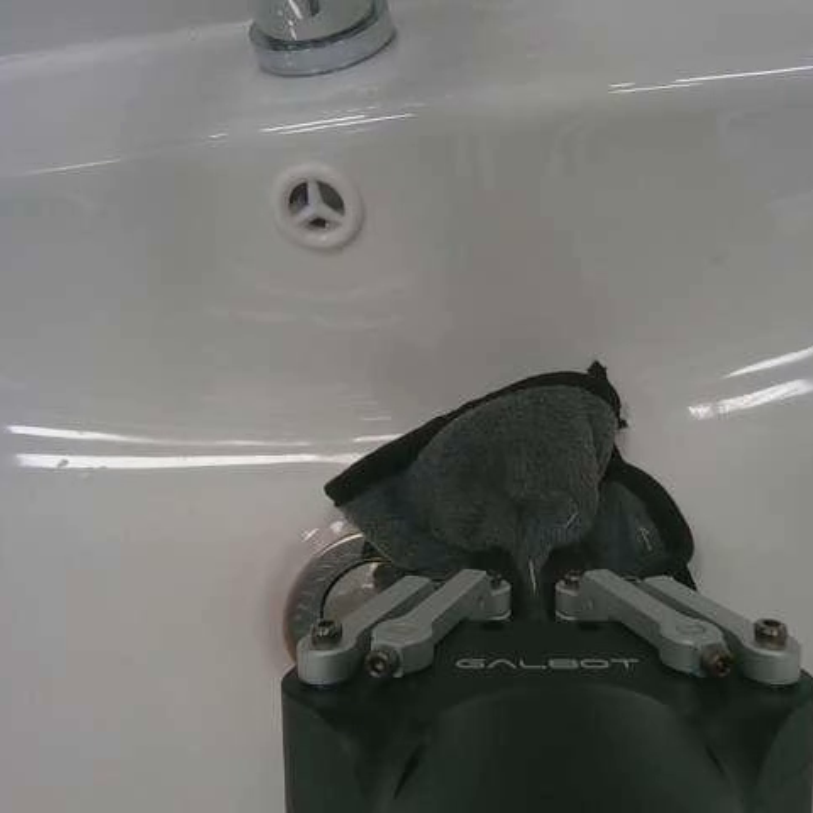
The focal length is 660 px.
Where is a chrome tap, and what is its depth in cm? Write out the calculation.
Position in the image: (302, 38)
Edge pixels: (251, 38), (392, 38)
Span in pixels = 392 - 251 = 141 px
True span ≈ 4.7 cm
Depth = focal length * true span / span in pixels = 660 * 4.7 / 141 = 22.0 cm
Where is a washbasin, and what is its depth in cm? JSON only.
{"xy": [757, 207], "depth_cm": 20.1}
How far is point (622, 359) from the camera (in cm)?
23.7
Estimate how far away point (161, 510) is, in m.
0.257
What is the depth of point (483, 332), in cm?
23.6
